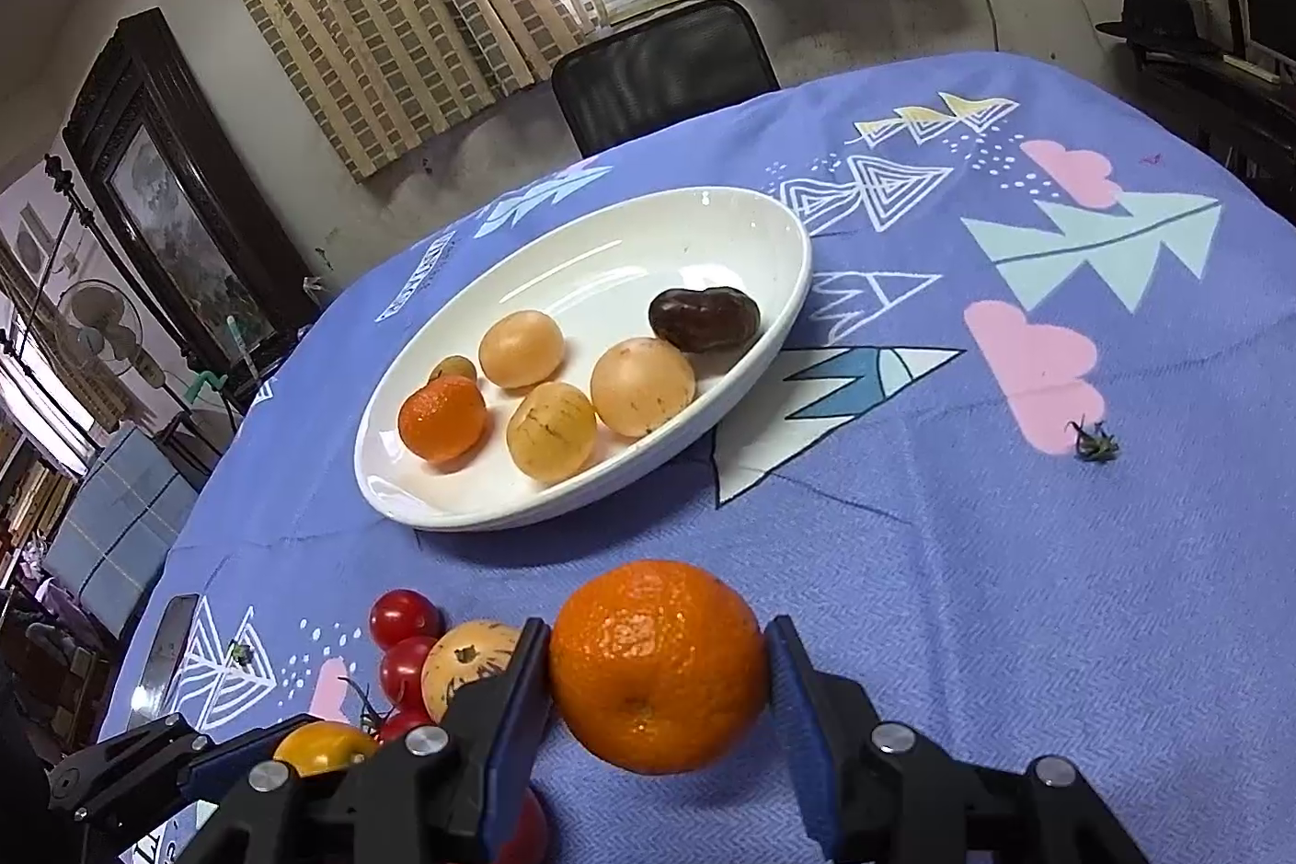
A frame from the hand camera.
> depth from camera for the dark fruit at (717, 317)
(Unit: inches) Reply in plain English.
Close to 8.4 inches.
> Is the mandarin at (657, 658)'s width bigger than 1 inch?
Yes
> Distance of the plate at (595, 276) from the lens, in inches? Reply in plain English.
Roughly 13.3 inches from the viewpoint.
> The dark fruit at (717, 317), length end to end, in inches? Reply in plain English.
It comes to about 1.7 inches.
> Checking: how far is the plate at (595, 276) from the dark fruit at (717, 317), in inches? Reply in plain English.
Somewhere around 6.1 inches.
